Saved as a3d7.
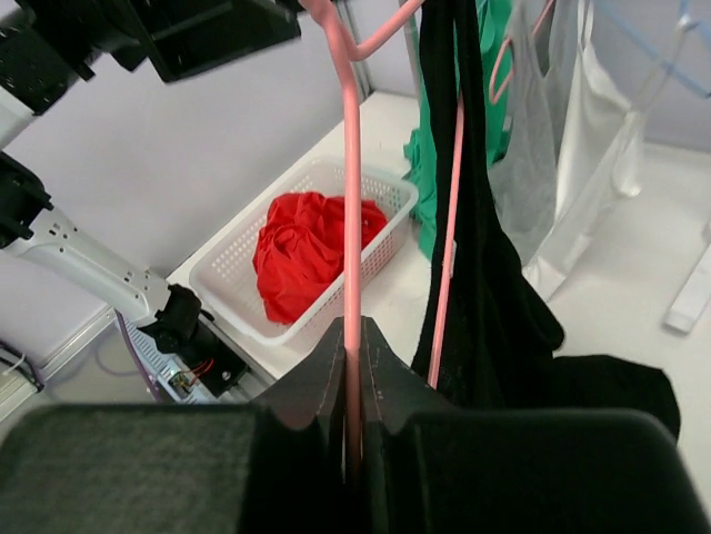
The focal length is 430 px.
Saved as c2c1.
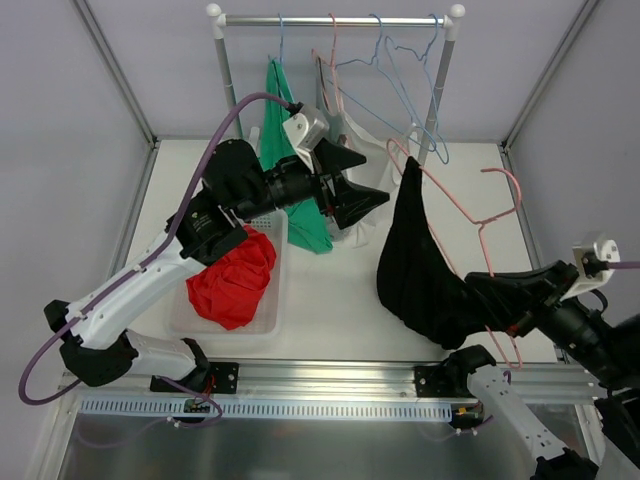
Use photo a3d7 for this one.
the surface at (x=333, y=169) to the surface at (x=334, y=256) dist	23 cm
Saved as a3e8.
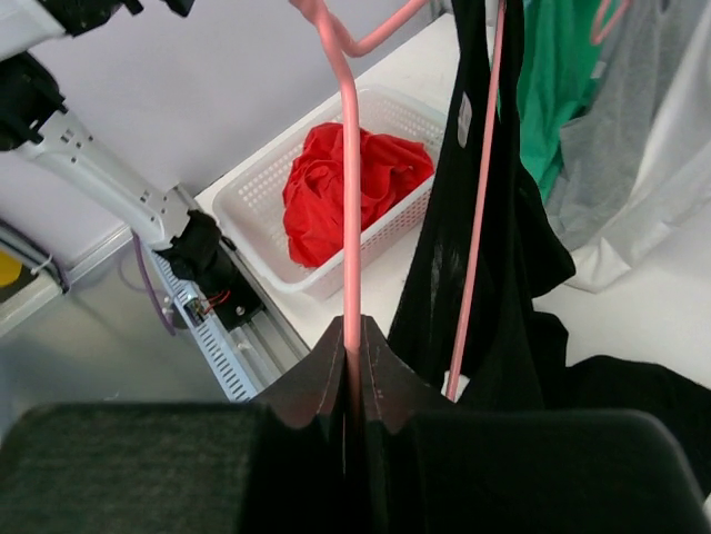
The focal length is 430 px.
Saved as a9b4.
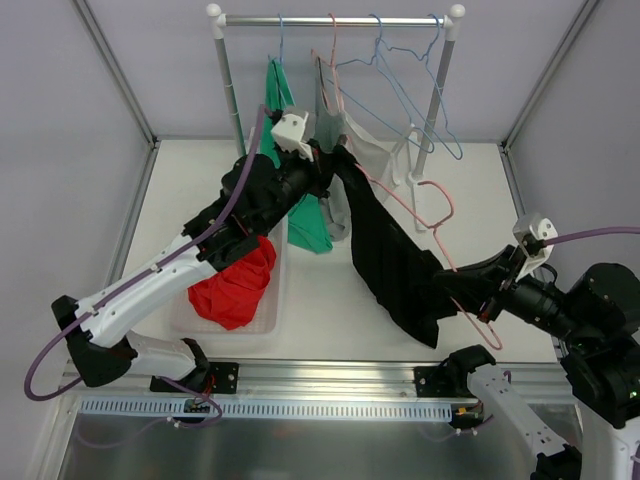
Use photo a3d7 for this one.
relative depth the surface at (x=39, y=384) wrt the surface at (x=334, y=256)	13 cm
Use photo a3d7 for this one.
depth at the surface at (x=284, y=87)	101 cm
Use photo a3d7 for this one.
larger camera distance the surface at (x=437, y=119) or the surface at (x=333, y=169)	The surface at (x=333, y=169)
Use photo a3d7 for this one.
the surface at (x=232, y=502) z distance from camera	3 cm
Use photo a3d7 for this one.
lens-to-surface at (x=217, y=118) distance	92 cm
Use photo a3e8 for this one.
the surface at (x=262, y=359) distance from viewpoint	62 cm
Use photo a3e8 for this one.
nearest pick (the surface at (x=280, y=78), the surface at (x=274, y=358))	The surface at (x=274, y=358)
